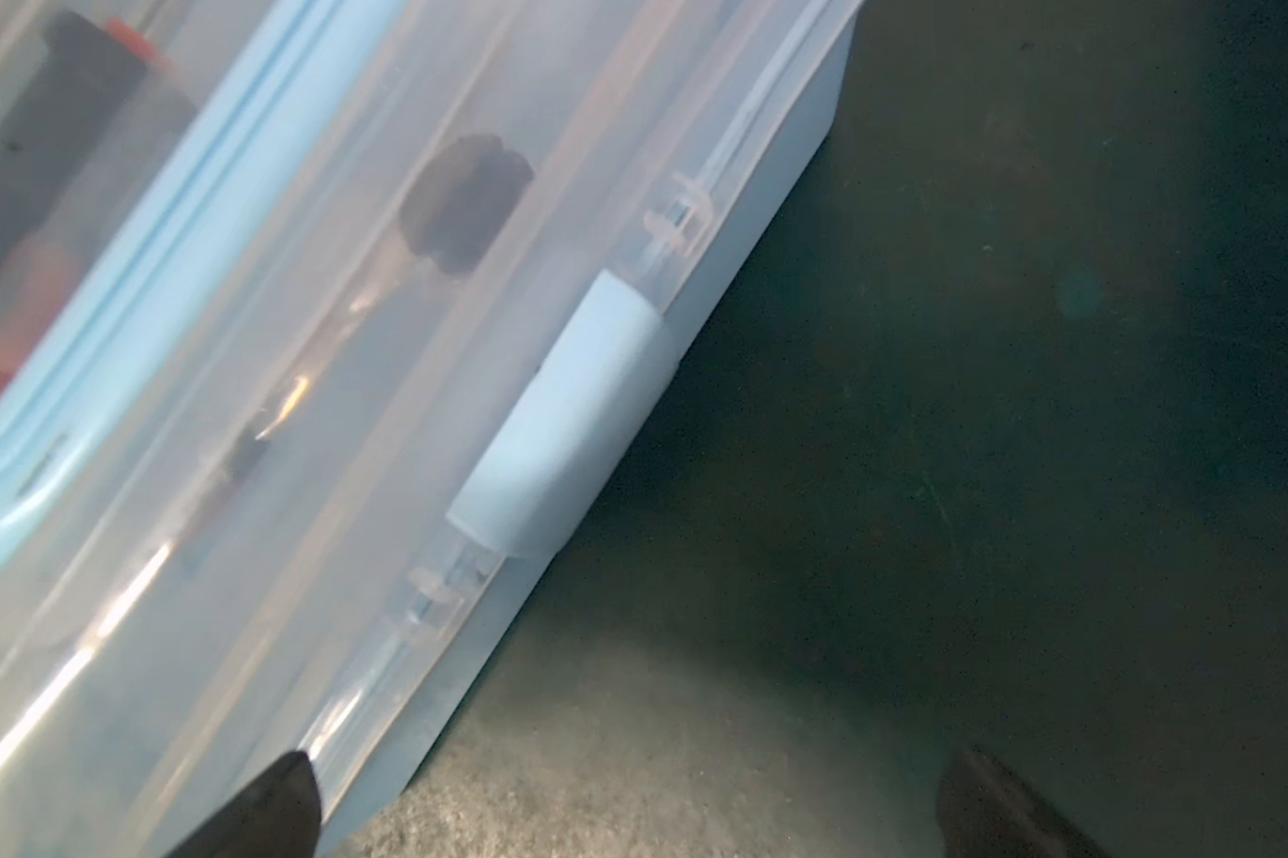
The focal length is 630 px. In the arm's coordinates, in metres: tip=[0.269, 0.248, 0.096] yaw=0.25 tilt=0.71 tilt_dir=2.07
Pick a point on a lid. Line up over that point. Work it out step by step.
Lid: pixel (180, 179)
Going straight down, the gripper lands at: (673, 702)
Offset right in the picture ≈ -0.056 m
Offset up in the picture ≈ 0.081 m
Picture right, in the arm's axes = (cos(yaw), sin(yaw)) = (cos(0.25), sin(0.25)) = (0.969, 0.247)
Picture up, in the arm's axes = (-sin(yaw), cos(yaw)) = (-0.247, 0.969)
Move = offset right × picture right + offset up × picture up = -0.056 × (0.969, 0.247) + 0.081 × (-0.247, 0.969) = (-0.074, 0.065) m
Goal = tip + move = (0.269, 0.248) + (-0.074, 0.065) = (0.195, 0.313) m
Length of the move = √((-0.074)² + 0.065²) = 0.098 m
Lined up to begin with (within 0.02 m)? 0.098 ≥ 0.02, so no
